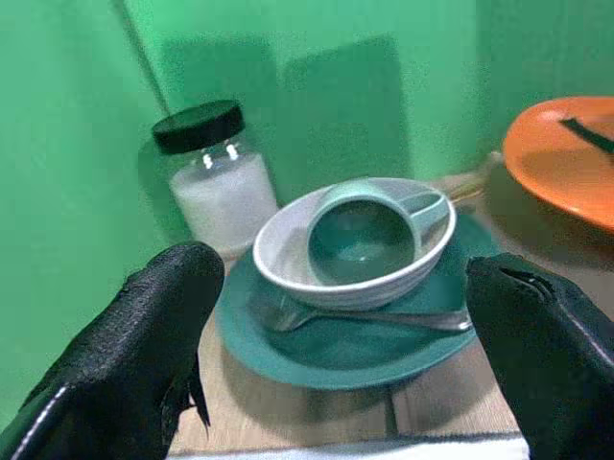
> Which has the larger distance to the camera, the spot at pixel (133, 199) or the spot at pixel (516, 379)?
spot at pixel (133, 199)
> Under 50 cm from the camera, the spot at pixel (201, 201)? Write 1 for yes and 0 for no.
1
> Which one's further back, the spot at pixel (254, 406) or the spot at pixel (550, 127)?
spot at pixel (550, 127)
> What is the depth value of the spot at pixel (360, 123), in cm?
42.5
